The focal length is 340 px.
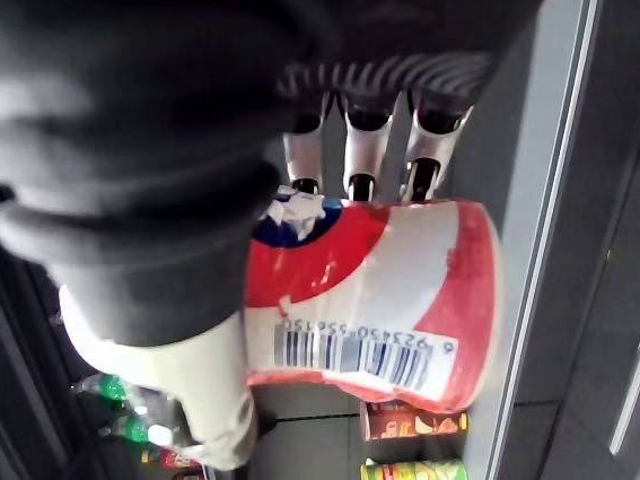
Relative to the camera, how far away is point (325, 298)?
0.301ft

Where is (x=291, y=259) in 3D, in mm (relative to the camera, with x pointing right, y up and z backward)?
(-8, -5, -94)

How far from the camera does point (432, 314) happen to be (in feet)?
0.292

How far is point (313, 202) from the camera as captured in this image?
10.2 cm

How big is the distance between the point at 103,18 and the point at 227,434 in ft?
0.277

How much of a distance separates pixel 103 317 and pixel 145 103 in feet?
0.129

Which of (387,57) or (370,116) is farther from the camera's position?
(370,116)

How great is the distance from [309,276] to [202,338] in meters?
0.035

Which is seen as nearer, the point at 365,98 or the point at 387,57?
the point at 387,57

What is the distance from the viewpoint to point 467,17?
0.064 metres

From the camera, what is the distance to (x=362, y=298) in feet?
0.299

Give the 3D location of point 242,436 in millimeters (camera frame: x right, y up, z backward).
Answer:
(-20, -50, -84)

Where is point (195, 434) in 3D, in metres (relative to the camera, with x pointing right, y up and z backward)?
(-0.030, -0.046, -0.078)

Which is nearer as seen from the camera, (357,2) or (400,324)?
(357,2)

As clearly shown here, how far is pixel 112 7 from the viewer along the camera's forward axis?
38 millimetres

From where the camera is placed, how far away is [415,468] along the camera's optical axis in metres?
0.822

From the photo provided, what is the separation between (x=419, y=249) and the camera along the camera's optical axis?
3.71 inches

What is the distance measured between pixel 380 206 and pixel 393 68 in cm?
3.9

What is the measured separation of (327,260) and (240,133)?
48 millimetres

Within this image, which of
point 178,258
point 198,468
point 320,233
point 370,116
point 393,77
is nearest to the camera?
point 178,258

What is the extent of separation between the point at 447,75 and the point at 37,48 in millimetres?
73

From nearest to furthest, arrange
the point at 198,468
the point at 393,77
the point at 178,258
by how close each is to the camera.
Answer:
1. the point at 178,258
2. the point at 393,77
3. the point at 198,468

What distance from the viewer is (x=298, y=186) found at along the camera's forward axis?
15.9 centimetres
